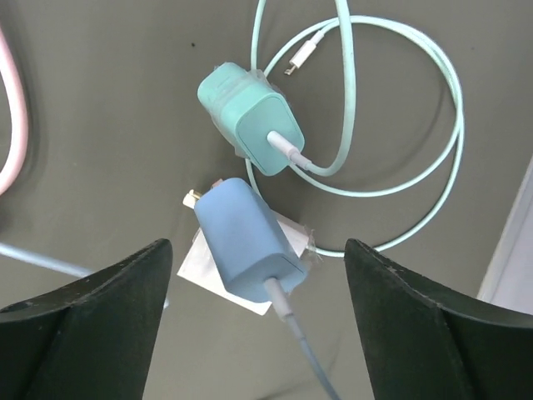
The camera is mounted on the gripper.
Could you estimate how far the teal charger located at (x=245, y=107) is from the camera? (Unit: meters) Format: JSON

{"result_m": 0.138}

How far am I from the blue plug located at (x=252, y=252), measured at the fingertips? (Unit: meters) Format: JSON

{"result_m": 0.025}

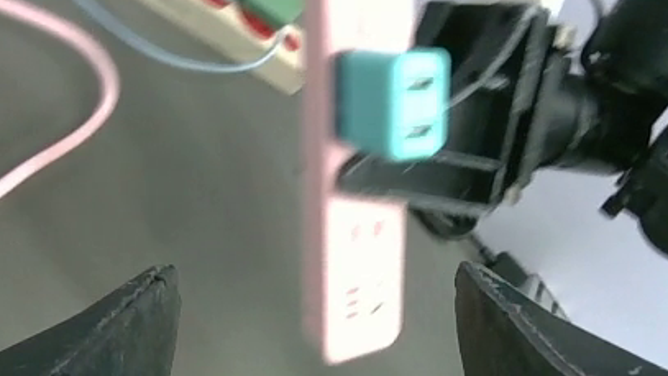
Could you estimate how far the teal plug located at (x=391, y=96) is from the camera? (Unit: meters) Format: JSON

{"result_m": 0.243}

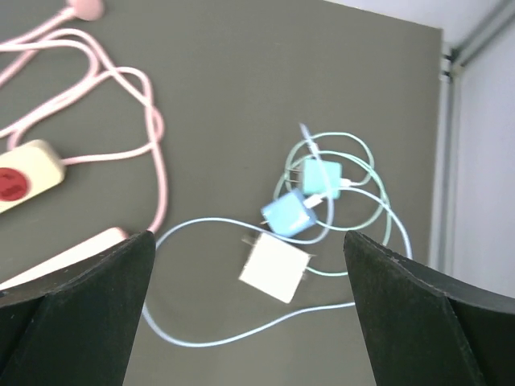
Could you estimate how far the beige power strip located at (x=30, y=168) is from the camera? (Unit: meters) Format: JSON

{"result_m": 0.325}

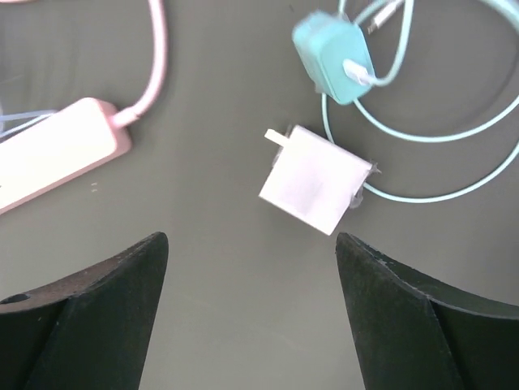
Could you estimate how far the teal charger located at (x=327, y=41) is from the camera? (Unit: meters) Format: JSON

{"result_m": 0.168}

